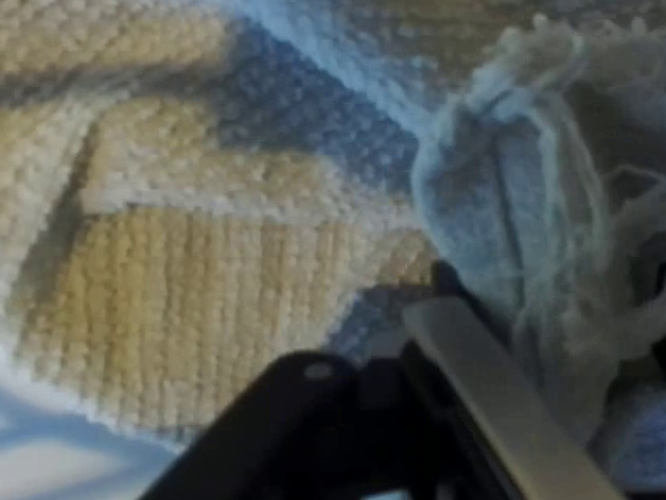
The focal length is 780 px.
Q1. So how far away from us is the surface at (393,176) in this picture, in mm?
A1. 148mm

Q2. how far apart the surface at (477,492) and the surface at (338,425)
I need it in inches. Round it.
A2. 1in

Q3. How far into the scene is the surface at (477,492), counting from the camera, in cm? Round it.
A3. 10cm

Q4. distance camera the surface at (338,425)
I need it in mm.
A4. 112mm

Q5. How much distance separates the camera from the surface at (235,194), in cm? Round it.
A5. 15cm

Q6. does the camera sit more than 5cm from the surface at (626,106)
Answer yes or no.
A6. yes

